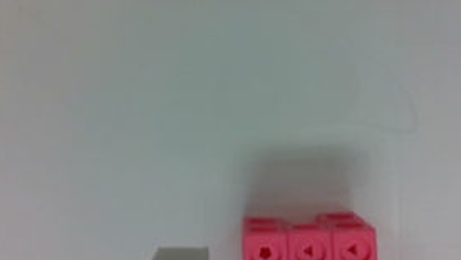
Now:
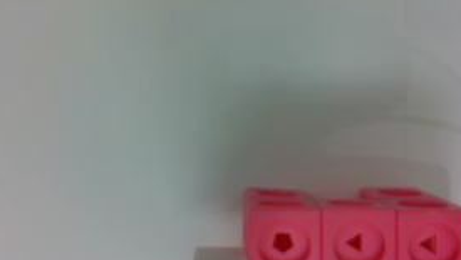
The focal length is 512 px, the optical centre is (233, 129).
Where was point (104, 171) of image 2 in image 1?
[154, 200]
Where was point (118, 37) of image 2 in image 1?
[162, 113]
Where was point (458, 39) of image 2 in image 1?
[382, 112]
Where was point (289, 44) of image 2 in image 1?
[273, 116]
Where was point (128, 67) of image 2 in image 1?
[168, 132]
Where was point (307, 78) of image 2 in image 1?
[285, 137]
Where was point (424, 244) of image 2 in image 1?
[350, 249]
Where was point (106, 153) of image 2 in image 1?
[155, 188]
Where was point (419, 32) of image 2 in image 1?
[357, 108]
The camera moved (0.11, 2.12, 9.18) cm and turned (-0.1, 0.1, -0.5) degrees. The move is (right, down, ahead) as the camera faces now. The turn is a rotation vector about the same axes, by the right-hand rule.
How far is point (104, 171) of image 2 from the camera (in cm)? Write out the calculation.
Match in image 1: (154, 200)
Lens distortion: small
Without the rotation = (154, 200) rotated by (0.1, -0.1, 0.5) degrees = (152, 198)
Disparity in x = 152 − 104 = 48 px
Pixels from centre = 152 − 233 = -81 px
Depth = (focal length × move right − pixels from centre × move ahead) / disparity = (512 × 0.11 − (-81) × 9.18) / 48 = (56.32 − (-743.58)) / 48 = 799.9 / 48 = 16.7 cm
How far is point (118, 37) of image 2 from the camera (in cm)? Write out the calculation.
Match in image 1: (162, 113)
Lens distortion: small
Without the rotation = (162, 113) rotated by (0.1, -0.1, 0.5) degrees = (161, 111)
Disparity in y = 111 − 37 = 74 px
Pixels from centre = 111 − 129 = -18 px
Depth = (focal length × move down − pixels from centre × move ahead) / disparity = (512 × 2.12 − (-18) × 9.18) / 74 = (1085.44 − (-165.24)) / 74 = 1250.68 / 74 = 16.9 cm
